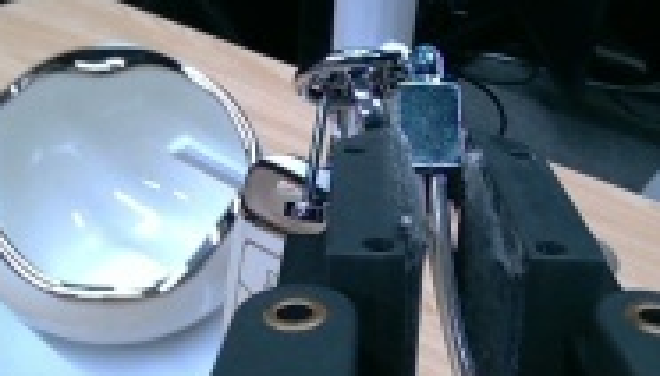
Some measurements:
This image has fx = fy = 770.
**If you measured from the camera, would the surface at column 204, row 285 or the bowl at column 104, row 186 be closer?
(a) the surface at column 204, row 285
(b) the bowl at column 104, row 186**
a

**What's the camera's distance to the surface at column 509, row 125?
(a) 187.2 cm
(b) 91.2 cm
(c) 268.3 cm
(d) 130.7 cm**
a

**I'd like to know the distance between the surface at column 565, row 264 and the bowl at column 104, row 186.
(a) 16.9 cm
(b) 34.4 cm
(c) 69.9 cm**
b

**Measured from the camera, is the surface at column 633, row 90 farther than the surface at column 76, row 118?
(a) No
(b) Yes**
b

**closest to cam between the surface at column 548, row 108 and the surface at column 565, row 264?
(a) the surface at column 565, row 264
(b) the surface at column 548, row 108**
a

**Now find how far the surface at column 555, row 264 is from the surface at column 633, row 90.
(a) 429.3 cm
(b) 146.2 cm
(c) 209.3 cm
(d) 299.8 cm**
c

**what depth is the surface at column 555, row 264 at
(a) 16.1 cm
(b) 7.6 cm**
b

